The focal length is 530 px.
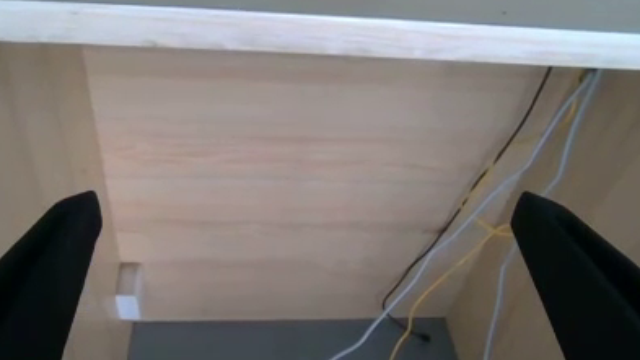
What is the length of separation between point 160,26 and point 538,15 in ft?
0.580

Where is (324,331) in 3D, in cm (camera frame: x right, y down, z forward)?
(1.0, 35.8, 123.0)

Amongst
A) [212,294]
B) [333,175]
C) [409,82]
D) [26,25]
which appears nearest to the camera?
[26,25]

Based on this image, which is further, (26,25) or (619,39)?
(619,39)

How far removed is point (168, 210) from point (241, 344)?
15.56 inches

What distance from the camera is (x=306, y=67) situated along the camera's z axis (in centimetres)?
81.9

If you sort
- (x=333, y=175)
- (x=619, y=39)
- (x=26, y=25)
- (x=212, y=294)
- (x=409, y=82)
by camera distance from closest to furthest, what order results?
(x=26, y=25), (x=619, y=39), (x=409, y=82), (x=333, y=175), (x=212, y=294)

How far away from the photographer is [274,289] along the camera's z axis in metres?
1.165

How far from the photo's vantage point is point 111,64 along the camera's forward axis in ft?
2.462

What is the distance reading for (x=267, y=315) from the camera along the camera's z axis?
4.011 ft

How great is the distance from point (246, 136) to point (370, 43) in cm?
65.0

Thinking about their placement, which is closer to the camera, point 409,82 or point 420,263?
point 409,82

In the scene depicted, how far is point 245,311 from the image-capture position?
120.6 cm

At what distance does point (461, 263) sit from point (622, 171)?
1.405 ft

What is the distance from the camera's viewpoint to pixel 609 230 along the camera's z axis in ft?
2.755

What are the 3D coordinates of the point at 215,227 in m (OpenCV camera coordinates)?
(-0.200, 0.094, 1.007)

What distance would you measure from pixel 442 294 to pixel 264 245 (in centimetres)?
45.2

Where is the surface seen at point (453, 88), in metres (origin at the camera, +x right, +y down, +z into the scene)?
(0.208, -0.140, 0.890)

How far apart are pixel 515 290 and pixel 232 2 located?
37.44 inches

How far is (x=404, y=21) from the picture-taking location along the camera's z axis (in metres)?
0.243

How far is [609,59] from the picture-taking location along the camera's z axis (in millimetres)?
274

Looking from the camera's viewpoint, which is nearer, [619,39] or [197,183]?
[619,39]

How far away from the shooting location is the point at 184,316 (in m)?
1.184
